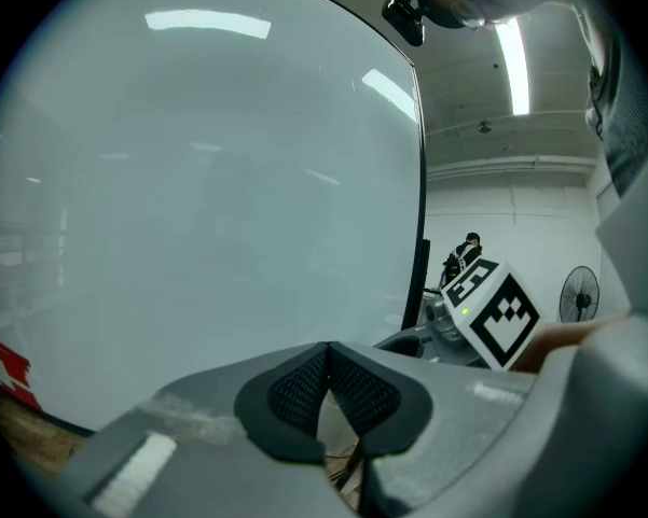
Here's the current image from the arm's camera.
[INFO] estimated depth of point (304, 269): 6.7 inches
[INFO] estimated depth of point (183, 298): 4.4 inches
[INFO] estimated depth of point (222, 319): 5.2 inches
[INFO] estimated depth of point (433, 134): 77.7 inches
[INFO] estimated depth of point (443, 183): 93.1 inches
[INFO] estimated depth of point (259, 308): 5.9 inches
